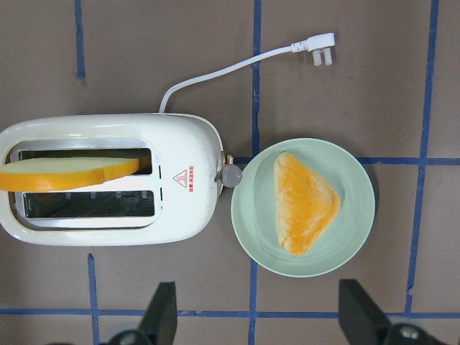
Getting the TCP in line with the toaster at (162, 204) takes 8.0 centimeters left and 0.8 centimeters up.
The remaining forward travel before the fingers are even with the toaster is 16.7 centimeters.
